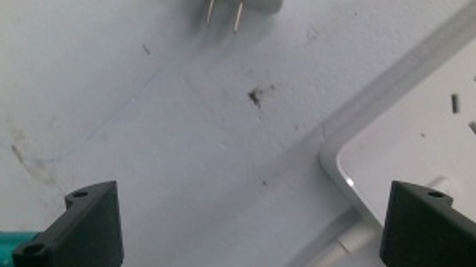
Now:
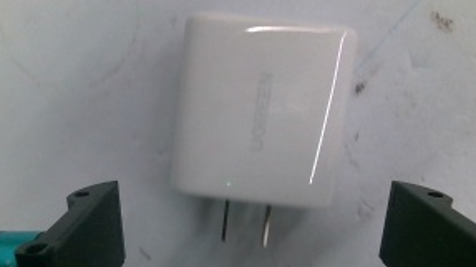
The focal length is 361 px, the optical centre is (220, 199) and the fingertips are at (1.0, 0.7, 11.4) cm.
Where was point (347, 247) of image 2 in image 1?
[296, 61]
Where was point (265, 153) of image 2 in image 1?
out of view
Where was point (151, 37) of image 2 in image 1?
out of view
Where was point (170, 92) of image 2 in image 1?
out of view
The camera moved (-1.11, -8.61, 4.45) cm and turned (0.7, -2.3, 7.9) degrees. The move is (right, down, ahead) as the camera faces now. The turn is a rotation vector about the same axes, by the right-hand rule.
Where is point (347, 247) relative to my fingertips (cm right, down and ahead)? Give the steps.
In image 1: (296, 61)
Lens distortion: small
Without the rotation = (296, 61) rotated by (-0.7, 2.3, -7.9) degrees = (291, 55)
Shift in y = 55 − 247 = -192 px
Pixels from centre = 55 − 199 = -144 px
Depth = (focal length × move down − pixels from centre × move ahead) ÷ shift = (361 × (-8.61) − (-144) × 4.45) ÷ (-192) = (-3108.21 − (-640.8)) ÷ (-192) = -2467.41 ÷ (-192) = 12.9 cm
Right of the camera = (x − centre x) × depth ÷ focal length = (347 − 220) × 12.9 ÷ 361 = 4.5 cm
Down from the camera = (y − centre y) × depth ÷ focal length = (247 − 199) × 12.9 ÷ 361 = 1.7 cm
From the fingertips = (right, down, depth) − fingertips = (4.5, 1.7, 12.9) − (1.0, 0.7, 11.4) = (3.5, 1.0, 1.5) cm
Would closing now pinch that exact spot? maybe
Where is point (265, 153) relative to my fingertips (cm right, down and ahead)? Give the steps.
In image 1: out of view, so can't triangulate
Depth ≈ 9.6 cm
Right of the camera = (x − centre x) × depth ÷ focal length = (265 − 220) × 9.6 ÷ 361 = 1.2 cm
Down from the camera = (y − centre y) × depth ÷ focal length = (153 − 199) × 9.6 ÷ 361 = -1.2 cm
From the fingertips = (right, down, depth) − fingertips = (1.2, -1.2, 9.6) − (1.0, 0.7, 11.4) = (0.2, -1.9, -1.8) cm
Would closing now pinch that exact spot? no
